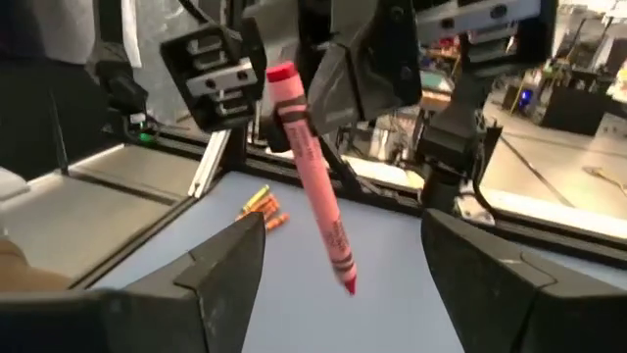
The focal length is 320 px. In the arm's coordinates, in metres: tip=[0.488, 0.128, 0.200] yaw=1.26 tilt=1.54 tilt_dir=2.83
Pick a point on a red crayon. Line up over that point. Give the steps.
Red crayon: at (313, 176)
Where the gripper would land: below the image
Error right in the image: about -0.014 m
Error up in the image: about 0.003 m
Image right, in the arm's axes = (cos(yaw), sin(yaw)) = (cos(1.26), sin(1.26)) = (0.306, 0.952)
Image up, in the arm's axes = (-sin(yaw), cos(yaw)) = (-0.952, 0.306)
Move = error right * image right + error up * image up = -0.014 * (0.306, 0.952) + 0.003 * (-0.952, 0.306) = (-0.007, -0.012) m
Goal = tip + move = (0.488, 0.128) + (-0.007, -0.012) = (0.481, 0.116) m
Length of the move = sqrt((-0.007)^2 + (-0.012)^2) = 0.014 m
Lined up before the move (within 0.02 m)? 0.014 < 0.02, so yes
